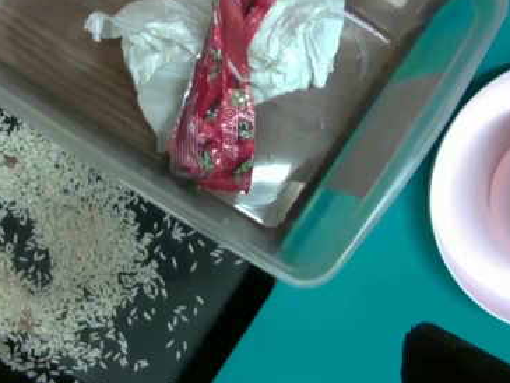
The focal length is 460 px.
Q: How far must the arm move sideways so the gripper is aligned with the white napkin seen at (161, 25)?
A: In the left-right direction, the white napkin is displaced from the claw by 0.016 metres to the left.
Q: In the gripper frame, how far must I translate up or down so I'm aligned with the white napkin?
A: The gripper's vertical error to the white napkin, expressed in its own frame, is 0.038 metres up.
